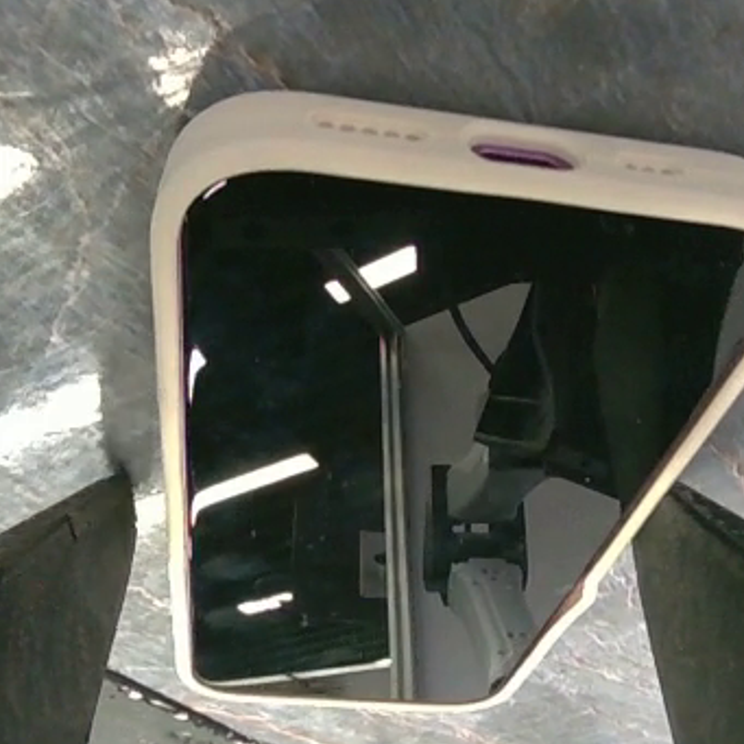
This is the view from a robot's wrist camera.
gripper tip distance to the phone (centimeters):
5.1
